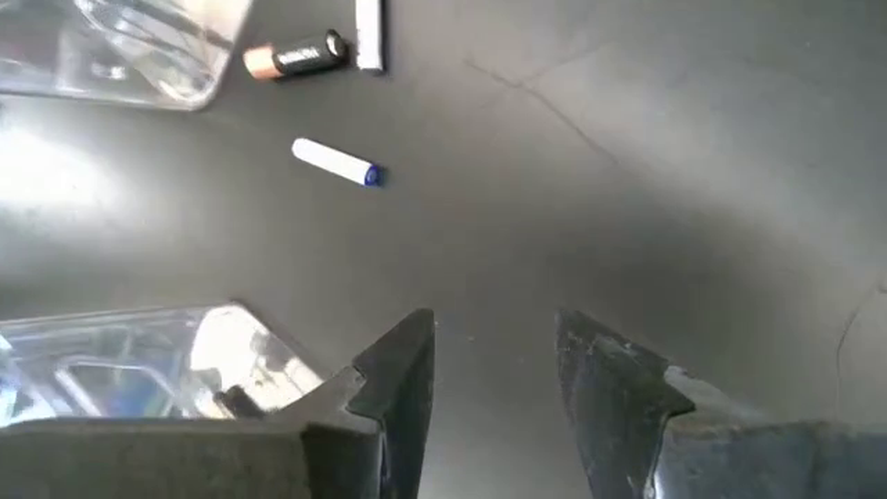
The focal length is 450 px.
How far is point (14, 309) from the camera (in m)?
0.350
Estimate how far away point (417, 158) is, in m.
0.197
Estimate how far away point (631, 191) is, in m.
0.163
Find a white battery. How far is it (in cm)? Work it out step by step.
Position in the image: (333, 164)
Edges: (293, 145), (385, 181)
Apparent size = sqrt((385 - 293)**2 + (181 - 145)**2) = 99 px
Physical size ~ 4.8 cm
Depth = focal length * physical size / apparent size = 450 * 4.8 / 99 = 21.8 cm
